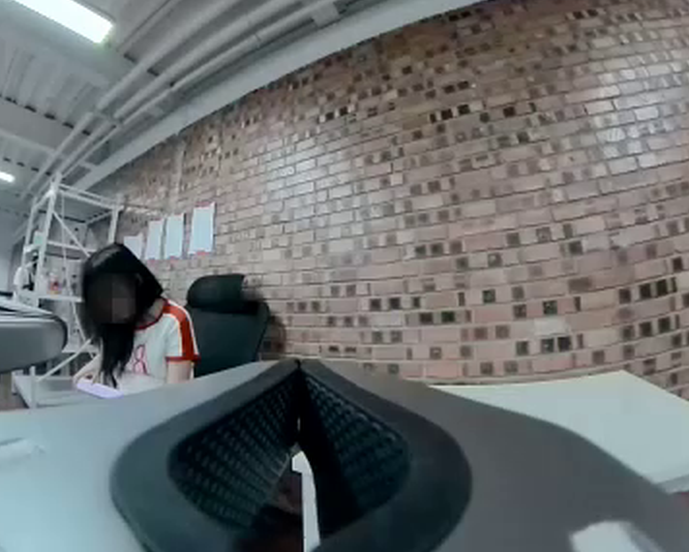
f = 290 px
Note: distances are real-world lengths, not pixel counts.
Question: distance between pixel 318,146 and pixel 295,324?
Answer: About 0.81m

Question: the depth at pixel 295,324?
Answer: About 1.23m

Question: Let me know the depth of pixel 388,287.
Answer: About 1.08m

